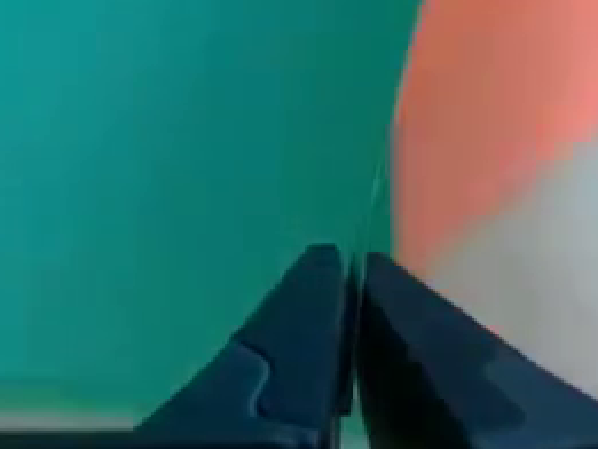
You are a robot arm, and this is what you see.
the depth at point [587, 271]? A rough figure will do. Don't use digits. seventeen centimetres
the depth at point [454, 399]? A rough figure will do. Don't use digits. seven centimetres
the depth at point [512, 392]? A rough figure will do. Don't use digits. seven centimetres
the depth at point [33, 273]? A rough figure will do. Don't use digits. twenty-two centimetres
